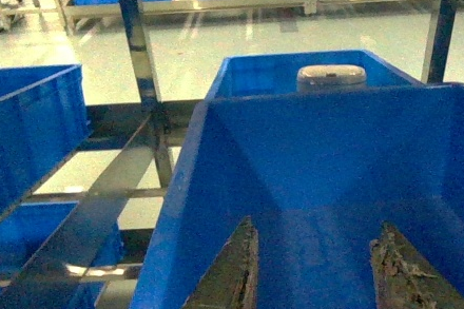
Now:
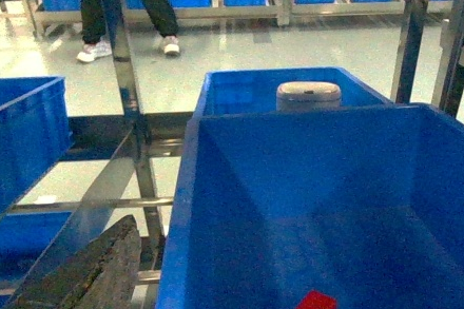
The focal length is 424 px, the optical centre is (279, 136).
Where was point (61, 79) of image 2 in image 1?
[78, 67]
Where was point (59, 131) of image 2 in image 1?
[76, 119]
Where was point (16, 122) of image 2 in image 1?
[28, 110]
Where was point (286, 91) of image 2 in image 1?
[307, 74]
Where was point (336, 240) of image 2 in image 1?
[358, 234]
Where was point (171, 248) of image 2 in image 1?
[158, 239]
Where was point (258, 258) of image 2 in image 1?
[272, 252]
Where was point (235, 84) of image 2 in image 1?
[255, 70]
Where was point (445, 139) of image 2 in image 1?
out of view
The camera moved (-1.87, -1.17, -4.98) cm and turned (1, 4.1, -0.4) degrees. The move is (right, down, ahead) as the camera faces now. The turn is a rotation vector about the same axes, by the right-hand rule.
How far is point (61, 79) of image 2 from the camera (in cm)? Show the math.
Match in image 1: (78, 67)
Lens distortion: small
With the camera's turn undone = (78, 67) rotated by (-1, -4.1, 0.4) degrees = (41, 71)
Parallax in x = 41 - 61 = -20 px
Pixels from centre = 41 - 279 = -238 px
Depth = (focal length · move right - pixels from centre · move ahead) / parallax = (424 · (-1.87) - (-238) · (-4.98)) / (-20) = (-792.88 - 1185.24) / (-20) = -1978.12 / (-20) = 98.9 cm
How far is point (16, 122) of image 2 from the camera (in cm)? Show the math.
Match in image 1: (28, 110)
Lens distortion: small
With the camera's turn undone = (28, 110) rotated by (-1, -4.1, 0.4) degrees = (-14, 114)
Parallax in x = -14 - 16 = -30 px
Pixels from centre = -14 - 279 = -293 px
Depth = (focal length · move right - pixels from centre · move ahead) / parallax = (424 · (-1.87) - (-293) · (-4.98)) / (-30) = (-792.88 - 1459.14) / (-30) = -2252.02 / (-30) = 75.1 cm
